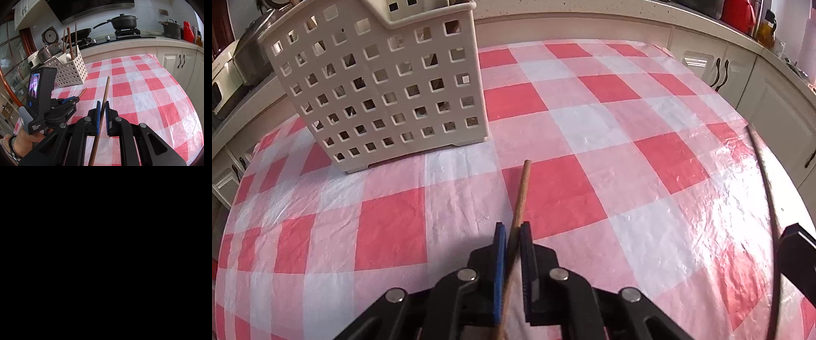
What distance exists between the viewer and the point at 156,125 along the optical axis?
12.1 centimetres

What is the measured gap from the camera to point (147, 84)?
221 millimetres

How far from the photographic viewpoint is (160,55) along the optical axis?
0.411 metres

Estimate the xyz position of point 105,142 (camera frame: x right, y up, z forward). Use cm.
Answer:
(0.6, -11.7, 12.8)

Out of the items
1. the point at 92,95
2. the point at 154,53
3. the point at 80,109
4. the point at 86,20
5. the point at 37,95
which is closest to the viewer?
the point at 37,95

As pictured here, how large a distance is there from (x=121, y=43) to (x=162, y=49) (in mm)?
309

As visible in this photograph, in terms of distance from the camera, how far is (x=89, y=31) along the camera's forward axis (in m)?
0.593

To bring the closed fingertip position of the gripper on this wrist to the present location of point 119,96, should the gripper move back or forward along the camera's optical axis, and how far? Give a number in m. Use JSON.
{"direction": "forward", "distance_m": 0.089}

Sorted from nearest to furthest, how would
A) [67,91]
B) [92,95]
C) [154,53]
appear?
[92,95] < [67,91] < [154,53]

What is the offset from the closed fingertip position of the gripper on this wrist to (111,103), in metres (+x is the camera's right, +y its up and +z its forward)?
(0.023, -0.015, 0.077)

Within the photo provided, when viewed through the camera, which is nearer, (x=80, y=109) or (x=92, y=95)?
(x=80, y=109)

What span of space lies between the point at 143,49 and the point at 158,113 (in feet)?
1.312

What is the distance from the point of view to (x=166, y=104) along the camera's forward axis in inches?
5.82

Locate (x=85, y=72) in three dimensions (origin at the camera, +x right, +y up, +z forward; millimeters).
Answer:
(-77, 52, 338)

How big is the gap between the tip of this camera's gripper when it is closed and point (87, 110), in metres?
0.095

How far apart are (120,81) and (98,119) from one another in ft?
0.676

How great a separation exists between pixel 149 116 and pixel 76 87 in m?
0.279

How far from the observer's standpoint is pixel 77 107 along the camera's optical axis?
22.4 cm

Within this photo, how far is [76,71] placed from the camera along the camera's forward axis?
0.279m

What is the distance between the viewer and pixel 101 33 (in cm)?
84.0

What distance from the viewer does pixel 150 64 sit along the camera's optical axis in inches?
12.06

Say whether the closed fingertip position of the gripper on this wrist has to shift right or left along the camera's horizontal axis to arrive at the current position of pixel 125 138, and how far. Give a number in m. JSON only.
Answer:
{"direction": "right", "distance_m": 0.018}

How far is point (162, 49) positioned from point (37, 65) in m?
1.347

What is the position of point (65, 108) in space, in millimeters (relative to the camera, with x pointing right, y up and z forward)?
(-72, -47, 137)

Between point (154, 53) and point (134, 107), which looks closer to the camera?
point (134, 107)

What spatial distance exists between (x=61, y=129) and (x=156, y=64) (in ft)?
1.298

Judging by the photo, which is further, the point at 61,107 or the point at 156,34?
the point at 156,34
